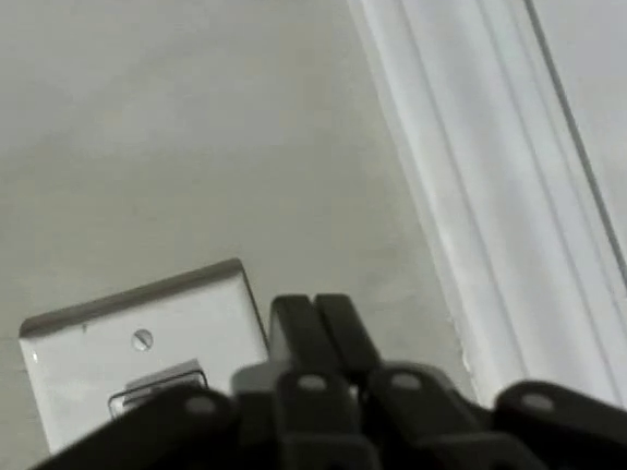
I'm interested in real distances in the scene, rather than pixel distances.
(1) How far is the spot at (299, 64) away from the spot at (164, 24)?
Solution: About 5.2 cm
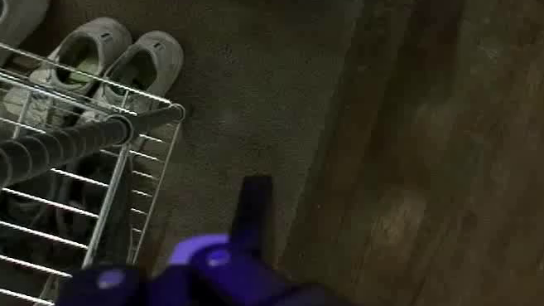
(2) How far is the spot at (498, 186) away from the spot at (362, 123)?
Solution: About 24.4 cm
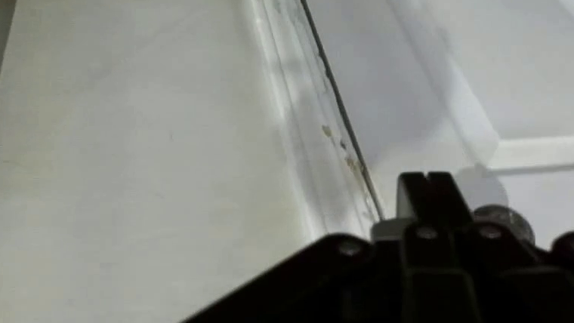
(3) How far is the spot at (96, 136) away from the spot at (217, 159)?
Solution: About 10.1 cm
